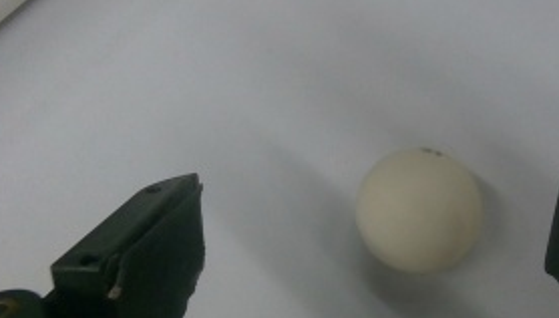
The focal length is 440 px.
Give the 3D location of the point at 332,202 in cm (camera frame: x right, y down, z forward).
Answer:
(2.1, 1.7, 16.6)

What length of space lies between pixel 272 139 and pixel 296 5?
6.9 centimetres

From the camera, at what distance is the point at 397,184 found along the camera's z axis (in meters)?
0.131

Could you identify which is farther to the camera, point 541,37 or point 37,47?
point 37,47

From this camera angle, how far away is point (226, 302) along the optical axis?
16.1cm

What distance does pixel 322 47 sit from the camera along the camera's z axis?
0.638 ft

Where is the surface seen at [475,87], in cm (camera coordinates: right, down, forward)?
(8.0, -2.9, 17.1)

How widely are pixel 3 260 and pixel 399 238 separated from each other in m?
0.161

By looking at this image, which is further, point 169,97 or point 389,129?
point 169,97

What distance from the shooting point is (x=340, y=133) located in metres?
0.176

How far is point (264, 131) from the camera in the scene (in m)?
0.185

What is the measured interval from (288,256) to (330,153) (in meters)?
0.044

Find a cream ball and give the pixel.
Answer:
[419,208]

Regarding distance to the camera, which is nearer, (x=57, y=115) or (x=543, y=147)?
(x=543, y=147)

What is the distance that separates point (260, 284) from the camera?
0.526ft

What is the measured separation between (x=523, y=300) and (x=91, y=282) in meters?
0.136

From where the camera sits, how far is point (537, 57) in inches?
6.68

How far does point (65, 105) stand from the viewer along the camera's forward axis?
0.213m
